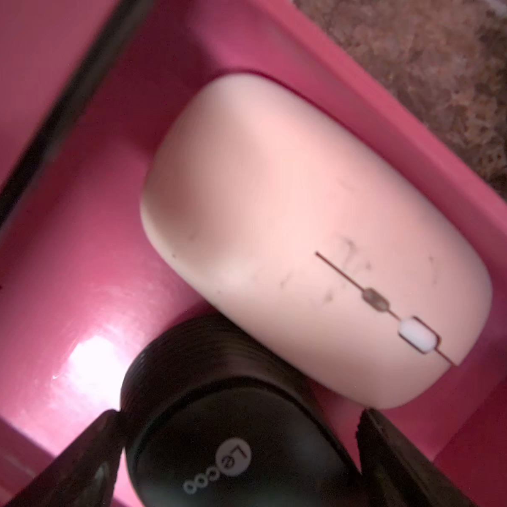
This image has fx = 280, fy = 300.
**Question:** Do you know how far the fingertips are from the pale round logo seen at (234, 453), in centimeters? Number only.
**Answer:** 1.8

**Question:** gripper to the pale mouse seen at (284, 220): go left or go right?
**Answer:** right

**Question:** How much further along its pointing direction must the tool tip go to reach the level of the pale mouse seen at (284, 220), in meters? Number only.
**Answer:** 0.010

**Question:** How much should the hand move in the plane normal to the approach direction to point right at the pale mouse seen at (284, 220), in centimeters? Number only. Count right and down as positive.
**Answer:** [1.2, -6.3]

